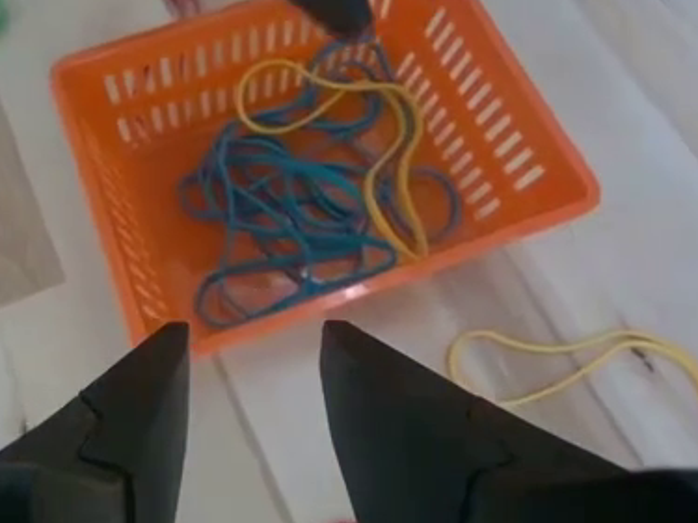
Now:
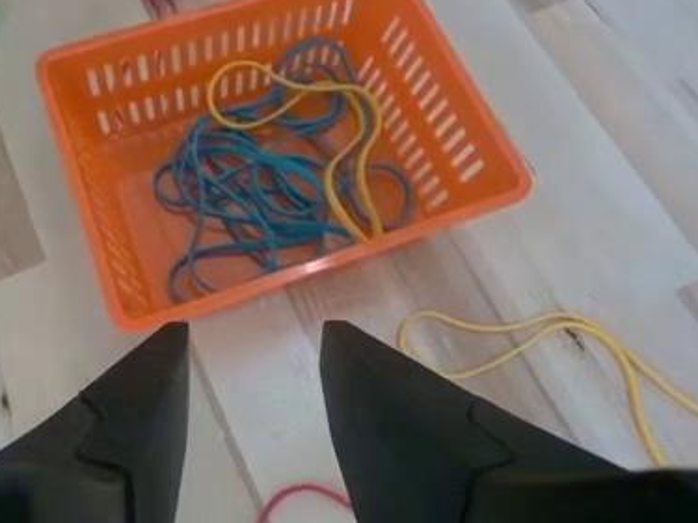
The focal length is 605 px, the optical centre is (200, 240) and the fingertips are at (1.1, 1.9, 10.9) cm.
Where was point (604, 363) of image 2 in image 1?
[678, 386]
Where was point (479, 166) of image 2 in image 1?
[537, 172]
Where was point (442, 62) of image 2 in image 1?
[493, 57]
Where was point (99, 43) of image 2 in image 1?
[116, 49]
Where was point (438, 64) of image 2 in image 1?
[489, 59]
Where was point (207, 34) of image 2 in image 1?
[233, 34]
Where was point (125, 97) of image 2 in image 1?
[147, 103]
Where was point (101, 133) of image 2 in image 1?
[121, 142]
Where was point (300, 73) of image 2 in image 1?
[335, 72]
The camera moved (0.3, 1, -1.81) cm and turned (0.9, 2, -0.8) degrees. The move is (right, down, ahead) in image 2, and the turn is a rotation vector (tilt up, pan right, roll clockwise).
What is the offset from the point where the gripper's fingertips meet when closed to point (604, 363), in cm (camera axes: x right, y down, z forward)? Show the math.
Match in image 1: (678, 386)
Lens distortion: small
Corrected for the turn = (678, 386) rotated by (-0.9, -2, 0.8) degrees = (644, 398)
Disparity in x = 644 - 604 = 40 px
Pixels from centre = 644 - 200 = 444 px
Depth = (focal length * move right - pixels from centre * move ahead) / disparity = (605 * 0.3 - 444 * (-1.81)) / 40 = (181.5 - (-803.64)) / 40 = 985.14 / 40 = 24.6 cm
Right of the camera ≈ 16.6 cm
Down from the camera ≈ 5.0 cm
Offset = (right, down, depth) - fingertips = (16.6, 5.0, 24.6) - (1.1, 1.9, 10.9) = (15.5, 3.1, 13.7) cm
Between the fingers? no
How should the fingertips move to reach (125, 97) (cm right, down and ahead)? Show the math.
Match in image 1: (147, 103)
Lens distortion: small
Corrected for the turn = (147, 103) rotated by (-0.9, -2, 0.8) degrees = (128, 112)
Disparity in y = 112 - 97 = 15 px
Pixels from centre = 112 - 240 = -128 px
Depth = (focal length * move down - pixels from centre * move ahead) / disparity = (605 * 1 - (-128) * (-1.81)) / 15 = (605 - 231.68) / 15 = 373.32 / 15 = 24.9 cm
Right of the camera = (x - centre x) * depth / focal length = (125 - 200) * 24.9 / 605 = -3.1 cm
Down from the camera = (y - centre y) * depth / focal length = (97 - 240) * 24.9 / 605 = -5.9 cm
Offset = (right, down, depth) - fingertips = (-3.1, -5.9, 24.9) - (1.1, 1.9, 10.9) = (-4.2, -7.8, 14.0) cm
Between the fingers? no
